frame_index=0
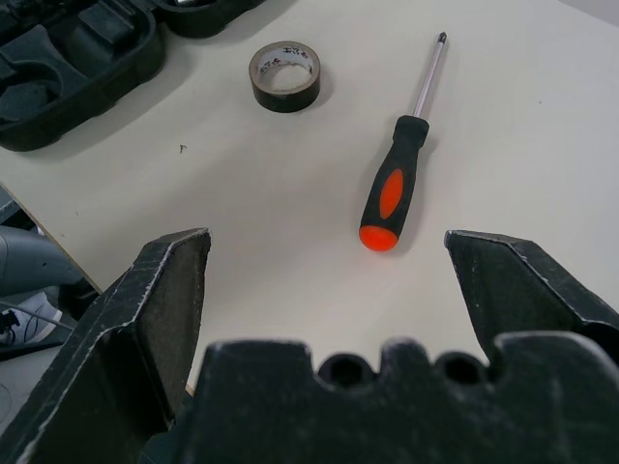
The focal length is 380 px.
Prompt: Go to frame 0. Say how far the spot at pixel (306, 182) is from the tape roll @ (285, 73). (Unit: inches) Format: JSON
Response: {"answer_in": 3.5}

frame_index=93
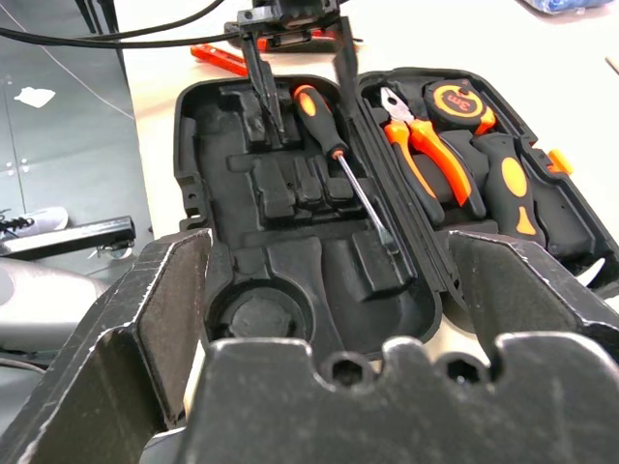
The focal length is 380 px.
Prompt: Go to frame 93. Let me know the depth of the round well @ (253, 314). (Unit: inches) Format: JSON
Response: {"answer_in": 8.7}

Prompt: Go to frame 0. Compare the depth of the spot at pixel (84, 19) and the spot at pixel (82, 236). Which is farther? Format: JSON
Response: {"answer": "spot at pixel (84, 19)"}

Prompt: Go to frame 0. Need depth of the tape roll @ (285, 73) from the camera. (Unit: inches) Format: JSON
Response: {"answer_in": 11.1}

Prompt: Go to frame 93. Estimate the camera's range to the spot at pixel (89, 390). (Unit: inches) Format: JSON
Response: {"answer_in": 2.1}

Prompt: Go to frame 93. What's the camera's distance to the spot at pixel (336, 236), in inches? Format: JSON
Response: {"answer_in": 10.3}

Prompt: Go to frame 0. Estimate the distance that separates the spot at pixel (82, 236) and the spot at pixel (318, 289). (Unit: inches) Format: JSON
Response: {"answer_in": 6.0}

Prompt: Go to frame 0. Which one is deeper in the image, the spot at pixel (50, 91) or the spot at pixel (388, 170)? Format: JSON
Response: {"answer": "spot at pixel (50, 91)"}

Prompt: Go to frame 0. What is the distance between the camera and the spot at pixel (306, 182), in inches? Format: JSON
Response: {"answer_in": 9.9}

